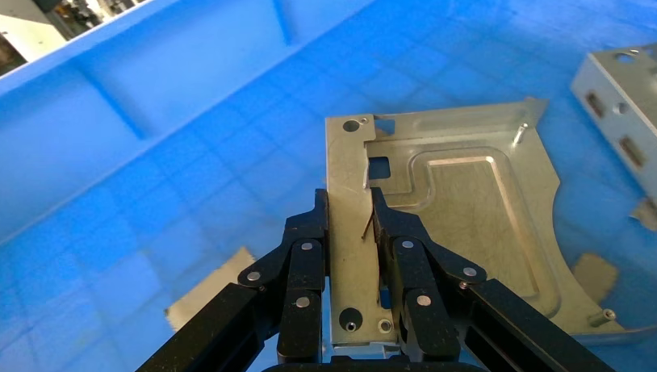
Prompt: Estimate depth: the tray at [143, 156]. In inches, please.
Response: Approx. 11 inches

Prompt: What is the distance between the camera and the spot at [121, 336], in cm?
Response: Approx. 19 centimeters

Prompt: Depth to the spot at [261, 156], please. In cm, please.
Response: Approx. 25 centimeters

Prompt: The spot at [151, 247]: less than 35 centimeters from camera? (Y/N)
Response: Y

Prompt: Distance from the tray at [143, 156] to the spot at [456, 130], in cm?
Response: Approx. 23 centimeters

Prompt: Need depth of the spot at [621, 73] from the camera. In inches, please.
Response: Approx. 8 inches

